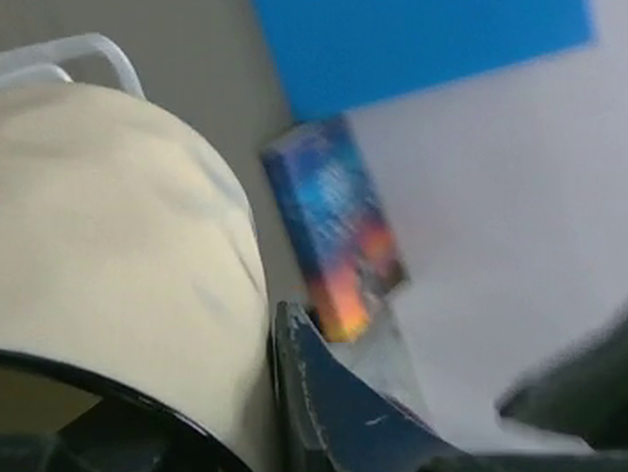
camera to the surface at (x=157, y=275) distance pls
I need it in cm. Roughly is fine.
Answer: 9cm
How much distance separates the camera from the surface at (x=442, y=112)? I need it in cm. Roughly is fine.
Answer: 73cm
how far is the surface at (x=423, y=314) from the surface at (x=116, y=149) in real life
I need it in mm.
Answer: 755mm
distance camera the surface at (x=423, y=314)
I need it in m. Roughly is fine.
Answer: 0.84m
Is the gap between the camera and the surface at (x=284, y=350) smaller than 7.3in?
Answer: Yes
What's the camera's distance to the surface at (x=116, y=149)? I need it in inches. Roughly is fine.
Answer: 4in
